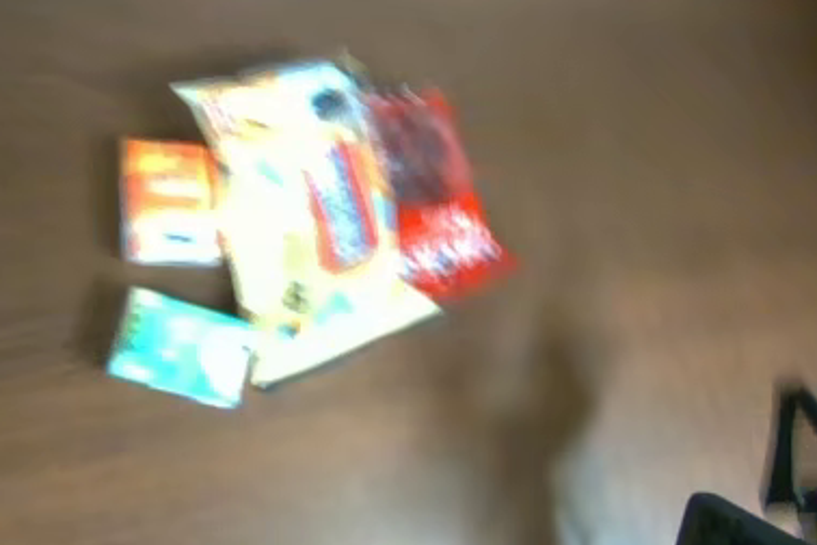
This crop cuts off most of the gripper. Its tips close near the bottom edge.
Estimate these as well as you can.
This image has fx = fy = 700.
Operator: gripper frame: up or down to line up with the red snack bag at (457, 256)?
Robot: down
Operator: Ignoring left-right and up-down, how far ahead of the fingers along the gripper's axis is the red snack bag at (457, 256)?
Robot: 40.1 centimeters
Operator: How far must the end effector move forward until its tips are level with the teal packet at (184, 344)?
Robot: 28.9 centimeters
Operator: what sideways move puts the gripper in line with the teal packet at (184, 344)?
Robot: left 9.1 centimeters
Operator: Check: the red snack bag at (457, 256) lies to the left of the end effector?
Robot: no
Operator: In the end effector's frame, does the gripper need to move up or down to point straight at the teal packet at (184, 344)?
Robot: down
